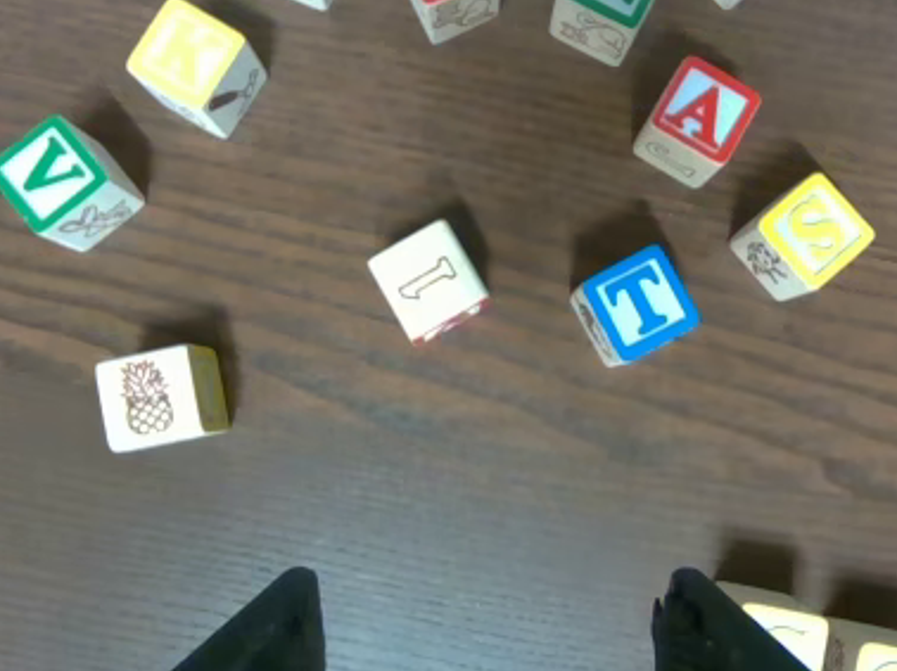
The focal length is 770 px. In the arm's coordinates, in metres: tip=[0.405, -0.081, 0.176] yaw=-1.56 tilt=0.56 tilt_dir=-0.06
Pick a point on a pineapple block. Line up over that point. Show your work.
Pineapple block: pixel (160, 385)
Spot straight below the gripper: (456, 490)
Error right in the image ≈ -0.096 m
Error up in the image ≈ 0.035 m
Image right, in the arm's axes = (cos(yaw), sin(yaw)) = (cos(-1.56), sin(-1.56)) = (0.011, -1.000)
Image up, in the arm's axes = (-sin(yaw), cos(yaw)) = (1.000, 0.011)
Move = error right · image right + error up · image up = -0.096 · (0.011, -1.000) + 0.035 · (1.000, 0.011) = (0.034, 0.096) m
Goal = tip + move = (0.405, -0.081) + (0.034, 0.096) = (0.439, 0.015) m
Distance to move = √(0.034² + 0.096²) = 0.102 m
Already lined up (within 0.02 m)? 0.102 ≥ 0.02, so no
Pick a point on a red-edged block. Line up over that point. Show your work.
Red-edged block: pixel (694, 131)
Spot straight below the gripper: (456, 490)
Error right in the image ≈ 0.077 m
Error up in the image ≈ 0.123 m
Image right, in the arm's axes = (cos(yaw), sin(yaw)) = (cos(-1.56), sin(-1.56)) = (0.011, -1.000)
Image up, in the arm's axes = (-sin(yaw), cos(yaw)) = (1.000, 0.011)
Move = error right · image right + error up · image up = 0.077 · (0.011, -1.000) + 0.123 · (1.000, 0.011) = (0.124, -0.076) m
Goal = tip + move = (0.405, -0.081) + (0.124, -0.076) = (0.529, -0.157) m
Distance to move = √(0.124² + (-0.076)²) = 0.145 m
Already lined up (within 0.02 m)? 0.145 ≥ 0.02, so no
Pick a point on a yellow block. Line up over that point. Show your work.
Yellow block: pixel (186, 53)
Spot straight below the gripper: (456, 490)
Error right in the image ≈ -0.093 m
Error up in the image ≈ 0.146 m
Image right, in the arm's axes = (cos(yaw), sin(yaw)) = (cos(-1.56), sin(-1.56)) = (0.011, -1.000)
Image up, in the arm's axes = (-sin(yaw), cos(yaw)) = (1.000, 0.011)
Move = error right · image right + error up · image up = -0.093 · (0.011, -1.000) + 0.146 · (1.000, 0.011) = (0.145, 0.095) m
Goal = tip + move = (0.405, -0.081) + (0.145, 0.095) = (0.550, 0.014) m
Distance to move = √(0.145² + 0.095²) = 0.173 m
Already lined up (within 0.02 m)? 0.173 ≥ 0.02, so no
